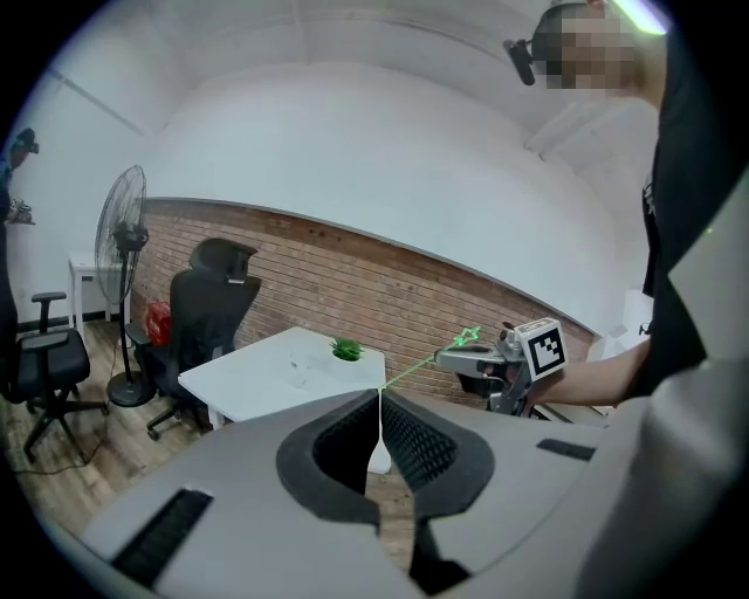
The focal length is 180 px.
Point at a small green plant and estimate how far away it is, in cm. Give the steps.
Pixel: (346, 350)
Endpoints: (332, 349), (362, 349)
Span in pixels = 362 - 332 = 30 px
Real span ~ 11.2 cm
Distance = focal length * real span / span in pixels = 180 * 11.2 / 30 = 67.2 cm
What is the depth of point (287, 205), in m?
0.936
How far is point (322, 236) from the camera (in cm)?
108.8
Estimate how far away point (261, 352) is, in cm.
64.5
